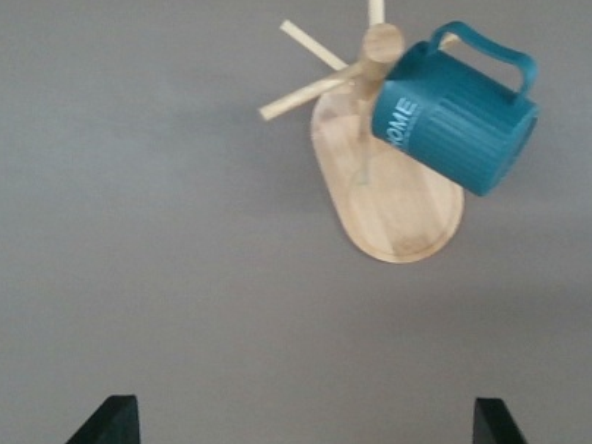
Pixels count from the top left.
distance from camera to the spot at <419, 188>? roughly 62.3 centimeters
what depth is the spot at <214, 425> at roughly 66.2 centimeters
What's the depth of the spot at <161, 421> in this frame? roughly 66.5 centimeters
Is the spot at <425, 52> located more distant from the camera compared to the spot at <90, 38>? Reply YES or NO. NO
I'd like the distance from the camera to the spot at <345, 293>. roughly 64.3 centimeters
distance camera the spot at <575, 380> roughly 63.7 centimeters
